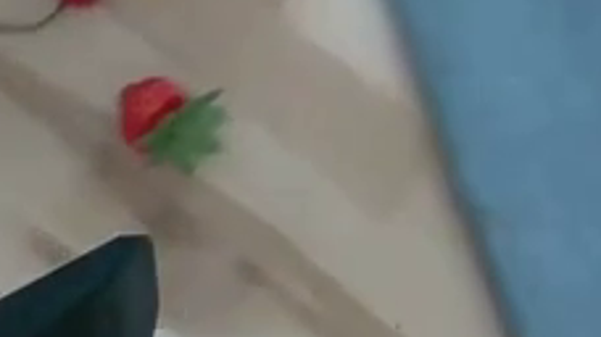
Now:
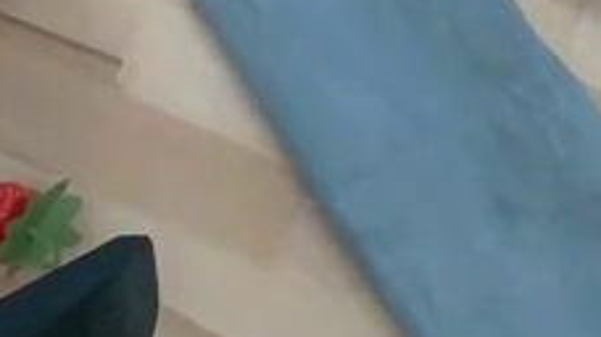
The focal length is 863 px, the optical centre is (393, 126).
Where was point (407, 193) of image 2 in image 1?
[535, 181]
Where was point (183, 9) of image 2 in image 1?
out of view
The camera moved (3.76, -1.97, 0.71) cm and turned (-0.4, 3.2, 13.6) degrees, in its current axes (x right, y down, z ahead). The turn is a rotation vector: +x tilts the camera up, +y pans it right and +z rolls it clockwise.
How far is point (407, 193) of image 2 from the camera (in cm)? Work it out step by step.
Same point in image 1: (535, 181)
Lens distortion: small
Without the rotation = (535, 181) rotated by (0.4, -3.2, -13.6) degrees = (494, 146)
Disparity in x = 494 − 407 = 87 px
Pixels from centre = 494 − 393 = 101 px
Depth = (focal length × move right − pixels from centre × move ahead) / disparity = (863 × 3.76 − 101 × 0.71) / 87 = (3244.88 − 71.71) / 87 = 3173.17 / 87 = 36.5 cm
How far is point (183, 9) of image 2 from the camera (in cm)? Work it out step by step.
Same point in image 1: out of view, so can't triangulate
Depth by eye ≈ 38.0 cm
